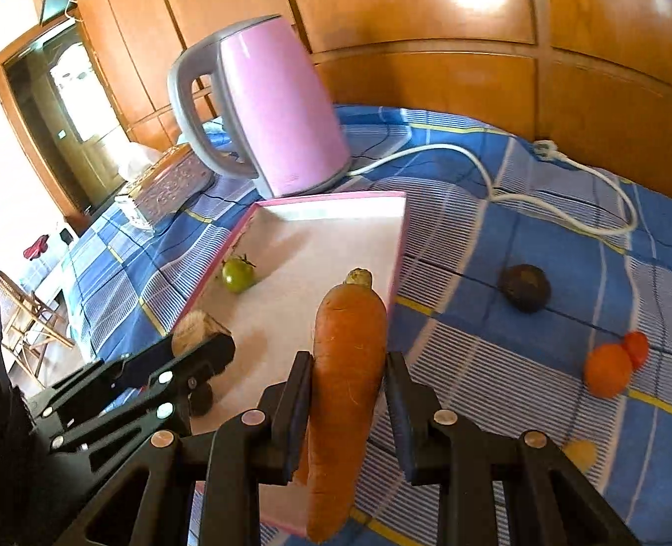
Question: What distance separates pixel <382, 112> from the camera (inches)? Number only.
Answer: 17.3

Question: At what distance from the camera does pixel <138, 164> appear (inches)? Number only.
Answer: 17.7

Question: Let me know the depth of pixel <505, 442>. (Unit: inches) Number only.
Answer: 2.6

Question: Need depth of pixel <473, 435> from the camera. (Unit: inches) Number only.
Answer: 2.7

Question: Relative to pixel <453, 463>, how far back does pixel <523, 274> sit (inches)? Number only.
Answer: 6.0

Question: Taking depth into account, what's the distance between pixel <453, 463> and pixel <473, 435> (inches)? Number only.
Answer: 0.5

